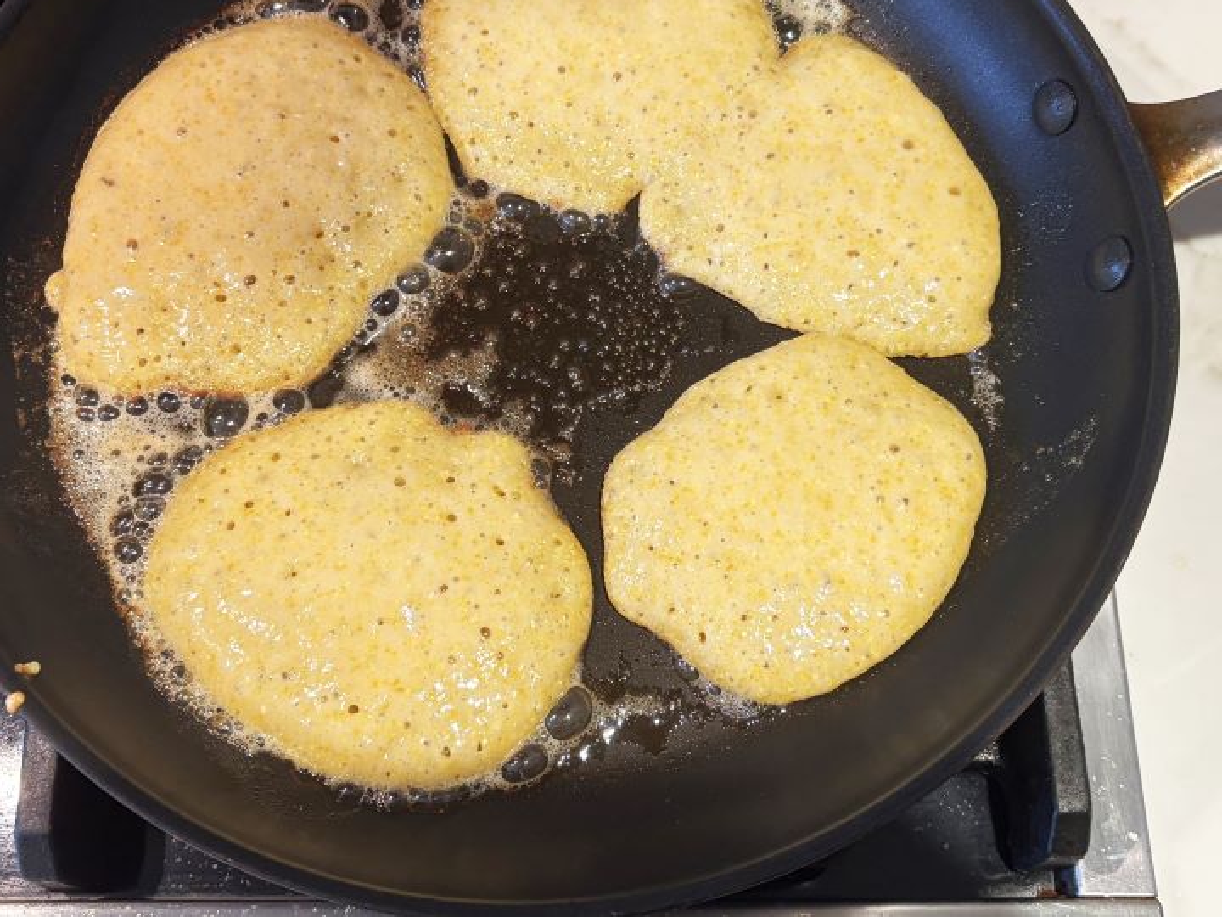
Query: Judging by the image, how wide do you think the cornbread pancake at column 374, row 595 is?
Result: Just about 10.0 centimetres.
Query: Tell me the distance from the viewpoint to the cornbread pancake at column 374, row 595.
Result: Depth: 41.5 centimetres.
